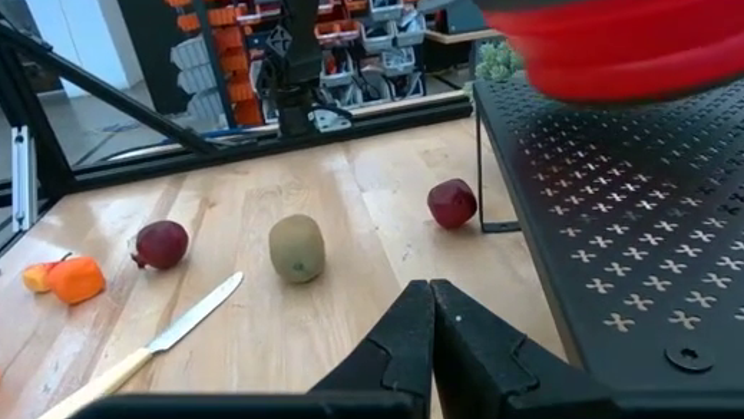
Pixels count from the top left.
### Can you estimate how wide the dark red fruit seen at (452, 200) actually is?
0.041 m

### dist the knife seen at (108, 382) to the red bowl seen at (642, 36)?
0.373 m

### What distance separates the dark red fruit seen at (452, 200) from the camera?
0.426 m

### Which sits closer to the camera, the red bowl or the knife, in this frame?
the red bowl

